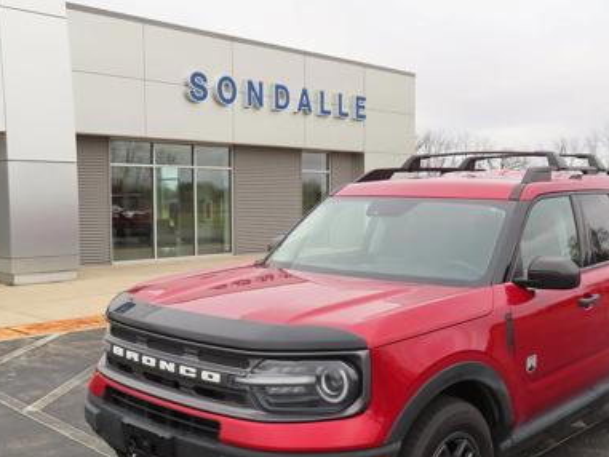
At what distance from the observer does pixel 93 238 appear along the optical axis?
16540mm

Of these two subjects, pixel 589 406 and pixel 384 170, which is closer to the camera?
pixel 589 406

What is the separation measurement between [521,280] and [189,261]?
14.9 m

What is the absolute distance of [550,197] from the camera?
4.40 m

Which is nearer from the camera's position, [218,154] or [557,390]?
[557,390]

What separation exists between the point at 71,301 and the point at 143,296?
333 inches

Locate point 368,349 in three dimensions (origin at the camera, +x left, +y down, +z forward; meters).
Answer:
(-0.26, 0.50, 2.92)

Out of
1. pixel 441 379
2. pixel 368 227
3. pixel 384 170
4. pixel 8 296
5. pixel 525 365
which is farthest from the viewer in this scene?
pixel 8 296

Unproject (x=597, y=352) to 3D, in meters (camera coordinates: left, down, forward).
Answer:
(-1.86, 0.79, 4.49)

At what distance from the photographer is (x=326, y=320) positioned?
120 inches

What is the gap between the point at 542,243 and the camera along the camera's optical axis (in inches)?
165

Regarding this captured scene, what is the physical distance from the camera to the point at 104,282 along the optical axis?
14.1m

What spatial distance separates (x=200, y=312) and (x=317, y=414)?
756 millimetres

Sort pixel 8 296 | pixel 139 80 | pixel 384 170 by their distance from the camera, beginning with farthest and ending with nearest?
pixel 139 80
pixel 8 296
pixel 384 170

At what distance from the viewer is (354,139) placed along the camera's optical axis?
21.8m

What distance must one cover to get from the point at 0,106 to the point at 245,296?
37.3ft

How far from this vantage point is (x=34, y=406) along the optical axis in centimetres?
589

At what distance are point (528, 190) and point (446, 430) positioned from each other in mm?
1650

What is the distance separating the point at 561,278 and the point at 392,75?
19.9 metres

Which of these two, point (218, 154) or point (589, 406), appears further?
point (218, 154)

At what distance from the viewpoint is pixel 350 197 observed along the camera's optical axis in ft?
15.8

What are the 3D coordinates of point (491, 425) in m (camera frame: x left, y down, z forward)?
(-0.97, 1.02, 3.65)

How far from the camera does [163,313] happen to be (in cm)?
339
